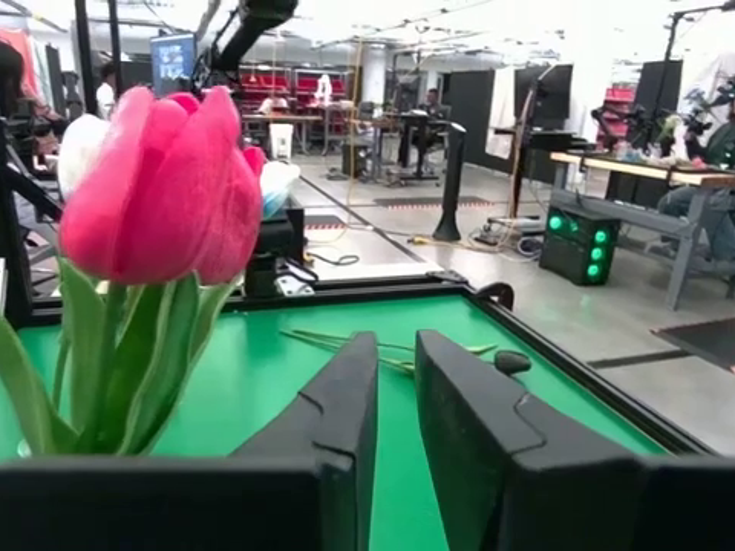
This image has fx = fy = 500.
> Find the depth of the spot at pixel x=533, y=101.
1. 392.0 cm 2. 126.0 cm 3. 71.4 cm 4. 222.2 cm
1.
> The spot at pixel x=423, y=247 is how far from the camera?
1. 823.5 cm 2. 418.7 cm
2.
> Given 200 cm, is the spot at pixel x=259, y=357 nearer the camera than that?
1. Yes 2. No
1.
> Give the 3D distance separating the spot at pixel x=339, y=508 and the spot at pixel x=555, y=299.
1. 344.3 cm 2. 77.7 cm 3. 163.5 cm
1.
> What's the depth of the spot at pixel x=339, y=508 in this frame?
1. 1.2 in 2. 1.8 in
2.
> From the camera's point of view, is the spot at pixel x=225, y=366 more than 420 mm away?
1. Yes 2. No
1.
